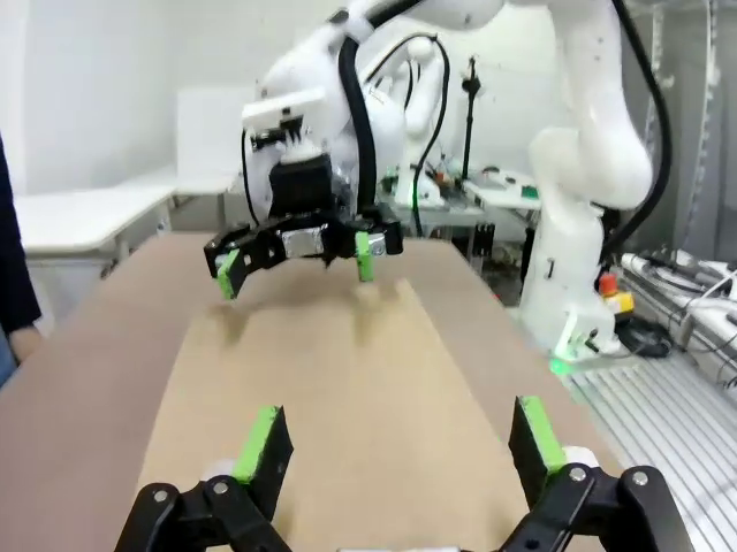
**Question:** how far away is the spot at pixel (576,418) from the camera in this shot
Use cm. Format: JSON
**Answer:** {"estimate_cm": 35.0}

**Question:** I need to know which of the spot at pixel (150,32) and the spot at pixel (74,474) is farther from the camera. Format: JSON
**Answer:** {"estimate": "spot at pixel (150,32)"}

**Question:** Which object, the spot at pixel (228,377) or the spot at pixel (660,306), has more distance to the camera? Format: JSON
**Answer:** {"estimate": "spot at pixel (660,306)"}

**Question:** What is the distance between the camera and the spot at pixel (195,135) in cm? Format: JSON
**Answer:** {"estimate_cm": 172.0}

**Question:** Can you tell how far the spot at pixel (196,125) is from the camera in cm? Format: JSON
**Answer:** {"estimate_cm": 170.3}

